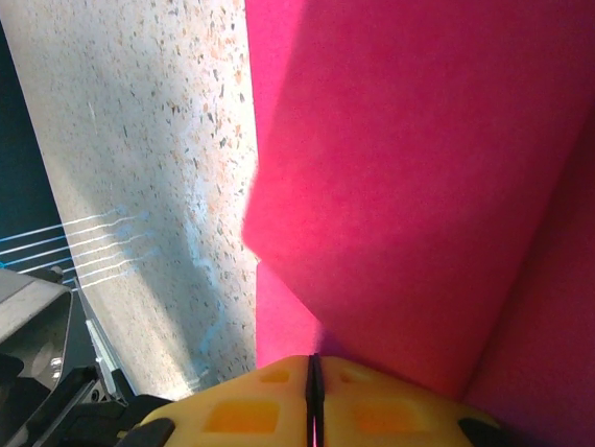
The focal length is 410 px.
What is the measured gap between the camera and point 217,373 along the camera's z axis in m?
0.17

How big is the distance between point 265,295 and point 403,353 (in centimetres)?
4.2

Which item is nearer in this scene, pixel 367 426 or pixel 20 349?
pixel 367 426

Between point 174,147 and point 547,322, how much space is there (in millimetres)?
120

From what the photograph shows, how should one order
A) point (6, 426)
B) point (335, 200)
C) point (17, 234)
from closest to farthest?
point (335, 200), point (6, 426), point (17, 234)

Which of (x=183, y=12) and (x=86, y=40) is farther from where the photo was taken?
(x=86, y=40)

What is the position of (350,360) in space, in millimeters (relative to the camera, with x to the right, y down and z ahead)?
(11, 29, 85)

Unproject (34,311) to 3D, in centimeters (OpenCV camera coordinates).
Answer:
(-7.1, 2.4, 11.2)

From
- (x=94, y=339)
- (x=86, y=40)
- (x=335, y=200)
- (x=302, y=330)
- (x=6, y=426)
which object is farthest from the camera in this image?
(x=94, y=339)

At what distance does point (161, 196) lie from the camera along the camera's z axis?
0.544ft

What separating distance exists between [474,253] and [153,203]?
149 millimetres

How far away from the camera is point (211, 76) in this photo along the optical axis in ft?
0.34

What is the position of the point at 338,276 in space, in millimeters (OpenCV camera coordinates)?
(8, 10, 79)

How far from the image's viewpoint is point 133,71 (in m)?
0.15

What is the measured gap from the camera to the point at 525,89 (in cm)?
4.6

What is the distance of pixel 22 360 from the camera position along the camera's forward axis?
0.11 metres

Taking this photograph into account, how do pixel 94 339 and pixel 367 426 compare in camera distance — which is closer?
pixel 367 426

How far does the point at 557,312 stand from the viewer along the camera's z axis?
1.97 inches

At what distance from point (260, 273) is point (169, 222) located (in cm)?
7.7

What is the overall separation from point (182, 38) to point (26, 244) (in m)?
0.59

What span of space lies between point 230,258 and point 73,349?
27.20 inches

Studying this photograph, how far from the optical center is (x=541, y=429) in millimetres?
56

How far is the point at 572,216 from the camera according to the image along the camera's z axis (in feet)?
0.15
